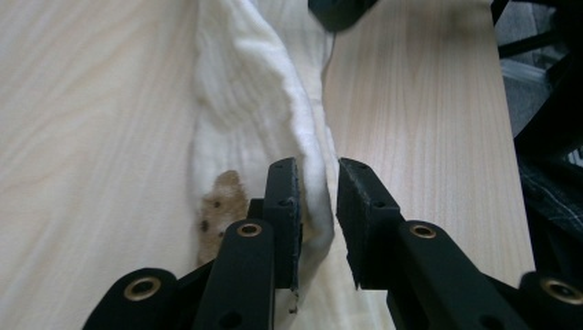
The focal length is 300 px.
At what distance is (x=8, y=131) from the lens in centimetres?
14.3

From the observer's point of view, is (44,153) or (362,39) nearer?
(44,153)

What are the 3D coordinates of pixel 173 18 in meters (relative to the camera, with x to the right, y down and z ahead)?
(-0.076, -0.095, 0.192)

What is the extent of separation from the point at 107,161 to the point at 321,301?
0.119 m

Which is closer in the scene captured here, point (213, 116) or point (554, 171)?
point (213, 116)

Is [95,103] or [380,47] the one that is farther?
[380,47]

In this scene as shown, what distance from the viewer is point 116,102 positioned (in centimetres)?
15.9

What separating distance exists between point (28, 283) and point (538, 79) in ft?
5.405

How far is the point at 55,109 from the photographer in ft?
0.497

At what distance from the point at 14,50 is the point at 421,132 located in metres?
0.236

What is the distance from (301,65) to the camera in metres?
0.188

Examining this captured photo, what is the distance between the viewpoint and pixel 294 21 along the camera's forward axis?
7.99 inches

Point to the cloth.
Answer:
(248, 90)

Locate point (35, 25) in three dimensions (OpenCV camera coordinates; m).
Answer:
(-0.149, -0.081, 0.173)

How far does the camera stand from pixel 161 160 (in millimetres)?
148

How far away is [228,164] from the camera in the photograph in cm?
12.8

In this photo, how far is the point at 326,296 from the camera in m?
0.126

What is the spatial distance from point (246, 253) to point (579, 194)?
1.094ft
